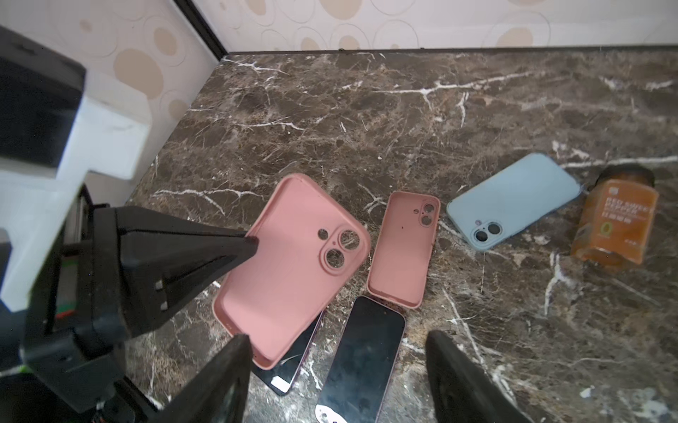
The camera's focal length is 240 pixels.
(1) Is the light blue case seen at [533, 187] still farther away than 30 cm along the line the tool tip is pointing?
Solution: No.
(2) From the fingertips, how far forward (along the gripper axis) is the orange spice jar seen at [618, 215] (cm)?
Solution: 15.2
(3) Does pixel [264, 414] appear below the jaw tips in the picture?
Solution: Yes.
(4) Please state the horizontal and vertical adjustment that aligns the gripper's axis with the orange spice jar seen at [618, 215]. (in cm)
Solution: 29.2 to the right / 2.8 down
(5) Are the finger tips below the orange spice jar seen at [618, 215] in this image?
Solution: Yes.
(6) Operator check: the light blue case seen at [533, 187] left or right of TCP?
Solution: right
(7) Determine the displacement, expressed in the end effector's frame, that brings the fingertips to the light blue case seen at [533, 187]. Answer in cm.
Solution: 25.9 to the right / 2.8 down / 22.6 forward
